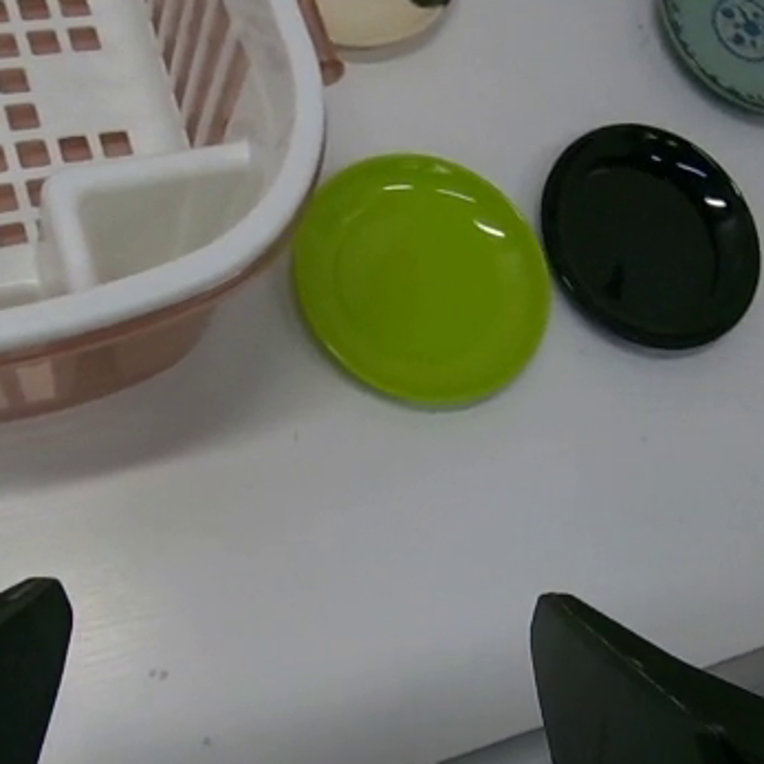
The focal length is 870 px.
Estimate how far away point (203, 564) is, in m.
0.438
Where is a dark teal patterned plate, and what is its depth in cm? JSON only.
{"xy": [758, 34], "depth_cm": 60.0}
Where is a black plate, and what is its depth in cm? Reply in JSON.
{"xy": [650, 238], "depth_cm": 53.6}
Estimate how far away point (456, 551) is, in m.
0.471
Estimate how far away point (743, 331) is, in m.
0.545
